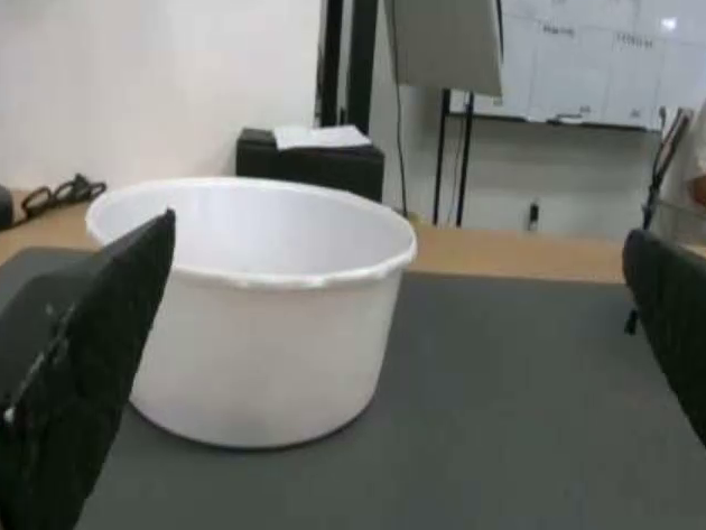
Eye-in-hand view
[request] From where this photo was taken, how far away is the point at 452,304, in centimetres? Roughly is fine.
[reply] The camera is 58 cm from the point at 452,304.
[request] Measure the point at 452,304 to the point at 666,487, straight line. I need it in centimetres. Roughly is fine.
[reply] Close to 26 cm.
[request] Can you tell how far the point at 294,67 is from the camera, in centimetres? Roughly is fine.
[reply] Close to 82 cm.
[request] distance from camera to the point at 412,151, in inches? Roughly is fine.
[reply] Roughly 121 in from the viewpoint.
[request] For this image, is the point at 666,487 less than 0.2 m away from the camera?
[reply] nope
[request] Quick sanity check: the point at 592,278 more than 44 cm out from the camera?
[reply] yep
